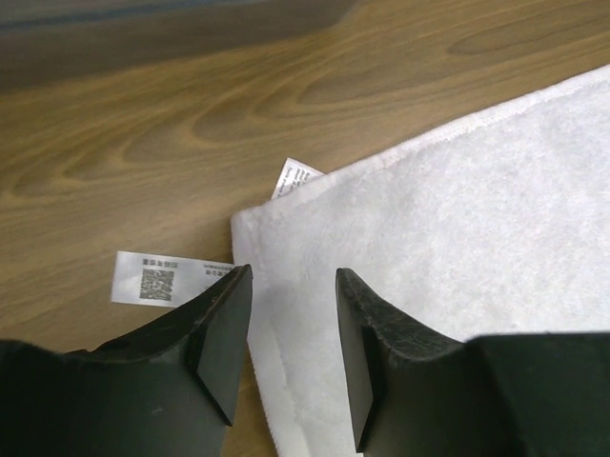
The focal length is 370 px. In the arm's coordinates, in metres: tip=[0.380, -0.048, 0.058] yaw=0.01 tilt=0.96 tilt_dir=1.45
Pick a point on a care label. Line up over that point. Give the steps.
Care label: pixel (151, 280)
Where the gripper would land: (281, 270)
Gap right in the image: about -0.064 m
Gap up in the image: about -0.004 m
Image right, in the arm's axes = (cos(yaw), sin(yaw)) = (cos(0.01), sin(0.01)) = (1.000, 0.010)
Image up, in the arm's axes = (-sin(yaw), cos(yaw)) = (-0.010, 1.000)
Move = gap right * image right + gap up * image up = -0.064 * (1.000, 0.010) + (-0.004) * (-0.010, 1.000) = (-0.064, -0.005) m
Target = tip + move = (0.380, -0.048) + (-0.064, -0.005) = (0.316, -0.053) m
Distance to move = sqrt((-0.064)^2 + (-0.005)^2) = 0.064 m
Lined up already (within 0.02 m)? 0.064 >= 0.02, so no
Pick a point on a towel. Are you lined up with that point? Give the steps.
Towel: pixel (473, 224)
Where the gripper would land: (281, 270)
Gap right in the image: about 0.111 m
Gap up in the image: about 0.025 m
Image right, in the arm's axes = (cos(yaw), sin(yaw)) = (cos(0.01), sin(0.01)) = (1.000, 0.010)
Image up, in the arm's axes = (-sin(yaw), cos(yaw)) = (-0.010, 1.000)
Move = gap right * image right + gap up * image up = 0.111 * (1.000, 0.010) + 0.025 * (-0.010, 1.000) = (0.111, 0.026) m
Target = tip + move = (0.380, -0.048) + (0.111, 0.026) = (0.491, -0.022) m
Distance to move = sqrt(0.111^2 + 0.026^2) = 0.114 m
Lined up (within 0.02 m)? 0.114 >= 0.02, so no
